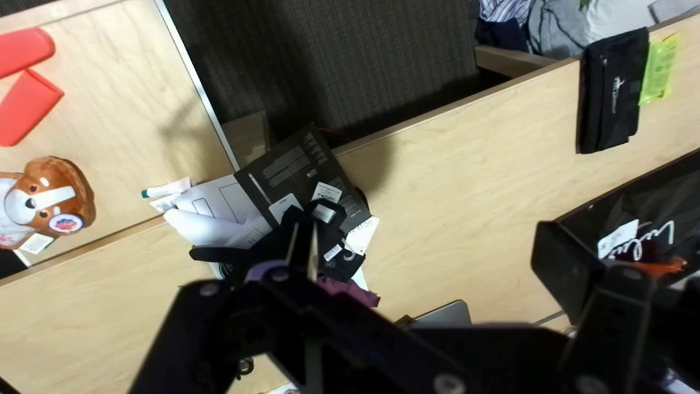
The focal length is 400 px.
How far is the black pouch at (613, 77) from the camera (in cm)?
59.3
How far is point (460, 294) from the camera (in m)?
0.742
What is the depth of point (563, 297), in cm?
13.9
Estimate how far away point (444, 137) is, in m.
0.584
